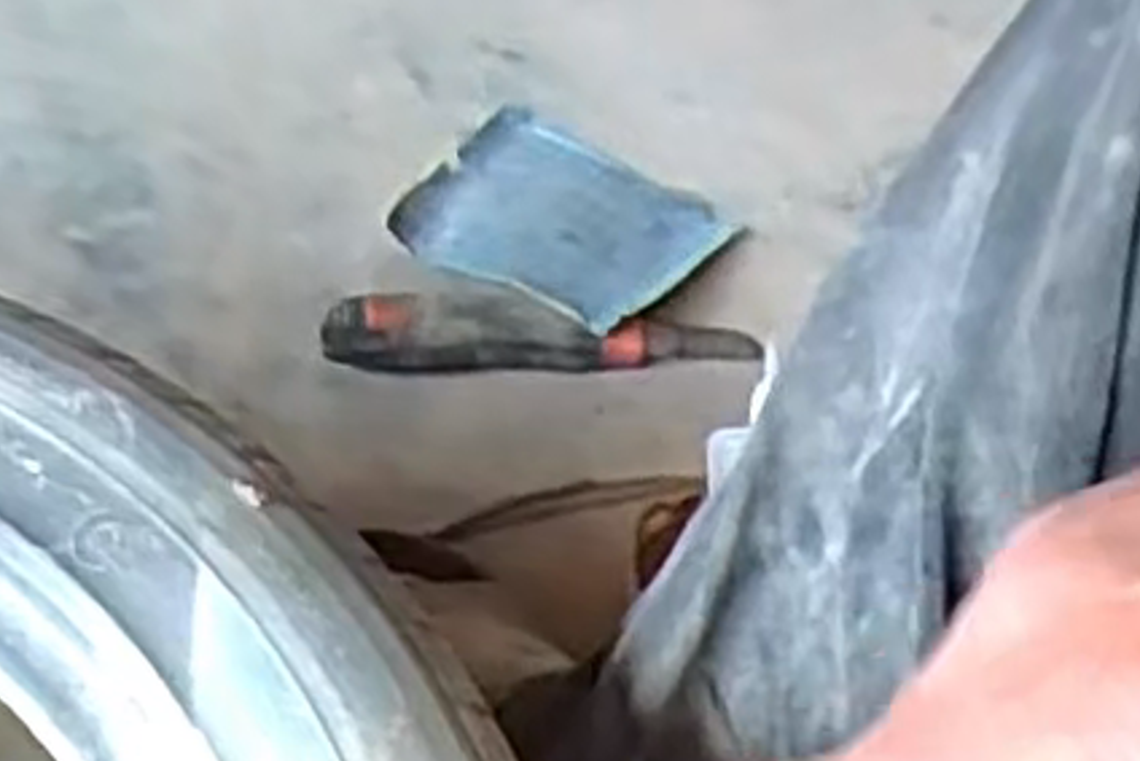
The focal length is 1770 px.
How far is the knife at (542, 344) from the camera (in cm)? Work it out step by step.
Opposite edges: (318, 338), (756, 338)
Real size across the view ≈ 19.5 cm
Apparent size = 756 − 318 = 438 px
Depth = focal length × real size ÷ apparent size = 1770 × 19.5 ÷ 438 = 78.8 cm
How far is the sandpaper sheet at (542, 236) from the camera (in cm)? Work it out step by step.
Opposite edges: (386, 220), (741, 232)
Real size across the view ≈ 16.8 cm
Apparent size = √((741 − 386)² + (232 − 220)²) = 355 px
Depth = focal length × real size ÷ apparent size = 1770 × 16.8 ÷ 355 = 83.8 cm
